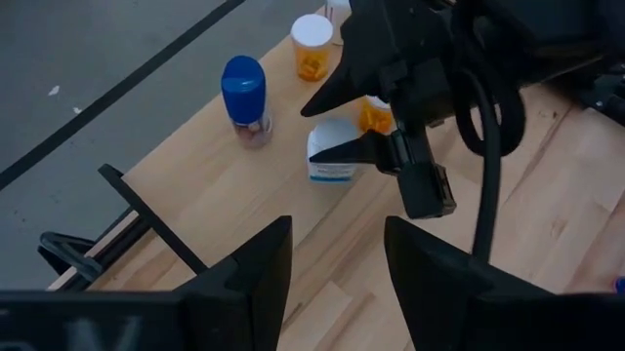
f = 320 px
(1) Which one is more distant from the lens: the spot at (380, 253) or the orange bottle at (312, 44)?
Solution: The spot at (380, 253) is the farther one.
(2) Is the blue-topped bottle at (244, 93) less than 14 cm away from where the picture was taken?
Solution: no
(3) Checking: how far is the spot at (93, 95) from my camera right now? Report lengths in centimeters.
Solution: 147.2 cm, roughly.
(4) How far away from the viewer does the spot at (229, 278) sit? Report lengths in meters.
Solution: That's 0.064 m.
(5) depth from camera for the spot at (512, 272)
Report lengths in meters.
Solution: Around 0.467 m.
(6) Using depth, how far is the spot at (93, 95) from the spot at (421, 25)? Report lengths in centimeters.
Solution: 172.8 cm or so.
